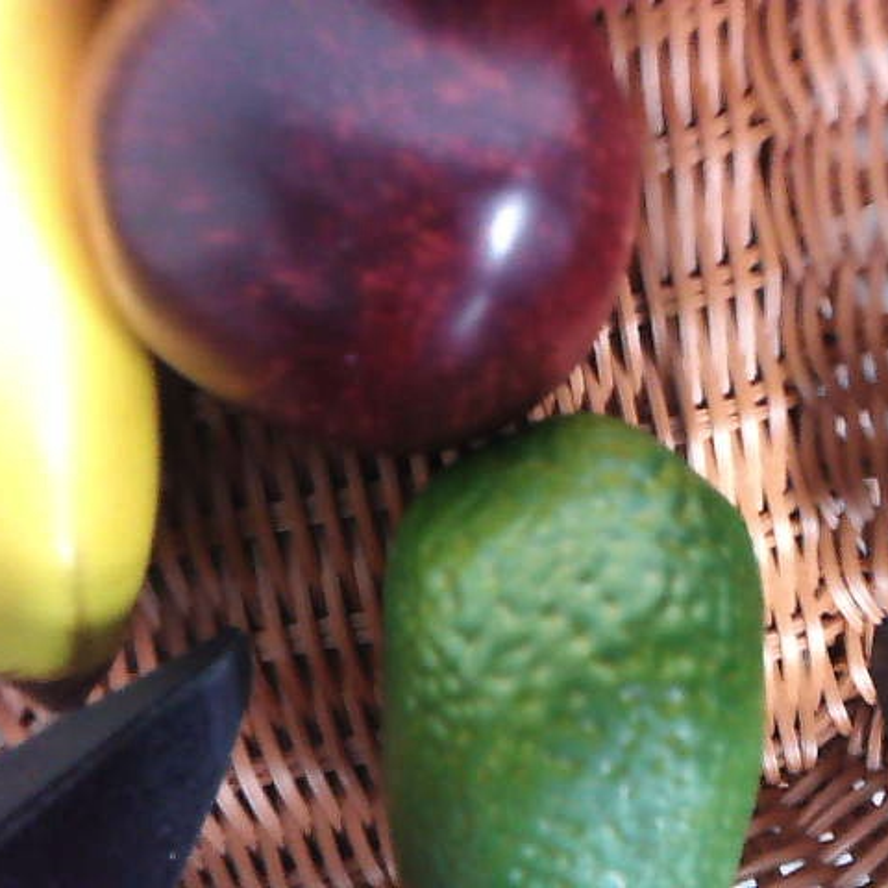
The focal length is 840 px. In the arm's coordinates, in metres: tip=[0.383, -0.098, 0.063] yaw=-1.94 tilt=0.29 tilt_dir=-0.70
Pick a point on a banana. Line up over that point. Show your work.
Banana: at (43, 370)
Where the gripper would land: (572, 646)
Offset right in the picture ≈ -0.067 m
Offset up in the picture ≈ 0.041 m
Picture right, in the arm's axes = (cos(yaw), sin(yaw)) = (cos(-1.94), sin(-1.94)) = (-0.361, -0.933)
Picture up, in the arm's axes = (-sin(yaw), cos(yaw)) = (0.933, -0.361)
Move = offset right · picture right + offset up · picture up = -0.067 · (-0.361, -0.933) + 0.041 · (0.933, -0.361) = (0.062, 0.048) m
Target = tip + move = (0.383, -0.098) + (0.062, 0.048) = (0.445, -0.050) m
Distance to move = √(0.062² + 0.048²) = 0.078 m
Lined up to begin with (within 0.02 m)? 0.078 ≥ 0.02, so no
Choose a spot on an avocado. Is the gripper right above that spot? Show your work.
Avocado: at (579, 666)
Where the gripper would land: (572, 646)
Offset right in the picture ≈ -0.002 m
Offset up in the picture ≈ 0.007 m, after correcting for the viewing angle (in raw pixels, the point is below the landing spot)
Picture right, in the arm's axes = (cos(yaw), sin(yaw)) = (cos(-1.94), sin(-1.94)) = (-0.361, -0.933)
Picture up, in the arm's axes = (-sin(yaw), cos(yaw)) = (0.933, -0.361)
Move = offset right · picture right + offset up · picture up = -0.002 · (-0.361, -0.933) + 0.007 · (0.933, -0.361) = (0.007, -0.001) m
Target = tip + move = (0.383, -0.098) + (0.007, -0.001) = (0.390, -0.099) m
Distance to move = √(0.007² + (-0.001)²) = 0.007 m
Lined up (within 0.02 m)? 0.007 < 0.02, so yes
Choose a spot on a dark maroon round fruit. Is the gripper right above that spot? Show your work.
Dark maroon round fruit: at (357, 204)
Where the gripper would land: (572, 646)
Offset right in the picture ≈ -0.025 m
Offset up in the picture ≈ 0.058 m
Picture right, in the arm's axes = (cos(yaw), sin(yaw)) = (cos(-1.94), sin(-1.94)) = (-0.361, -0.933)
Picture up, in the arm's axes = (-sin(yaw), cos(yaw)) = (0.933, -0.361)
Move = offset right · picture right + offset up · picture up = -0.025 · (-0.361, -0.933) + 0.058 · (0.933, -0.361) = (0.063, 0.002) m
Target = tip + move = (0.383, -0.098) + (0.063, 0.002) = (0.446, -0.096) m
Distance to move = √(0.063² + 0.002²) = 0.063 m
Lined up (within 0.02 m)? 0.063 ≥ 0.02, so no
